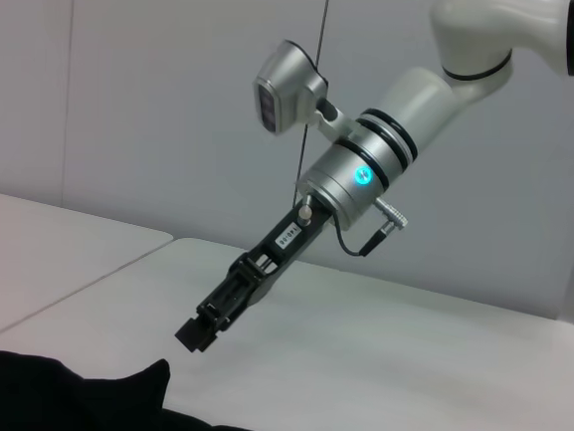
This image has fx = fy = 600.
Operator: distance camera point (155, 190)
Round it.
Robot: 93 cm
Operator: Out of point (311, 188) and point (181, 38), which one is the farther away?
Robot: Point (181, 38)
Operator: distance from camera to point (449, 186)? Round it.
Robot: 84 cm
Operator: If you stretched a string from point (311, 188) straight to point (361, 233), how long would it be? Round it.
Robot: 42 cm
Operator: camera distance: point (182, 287) less than point (361, 233)?
Robot: Yes
Operator: What's the range from the camera to point (150, 88)? Round it.
Robot: 90 cm
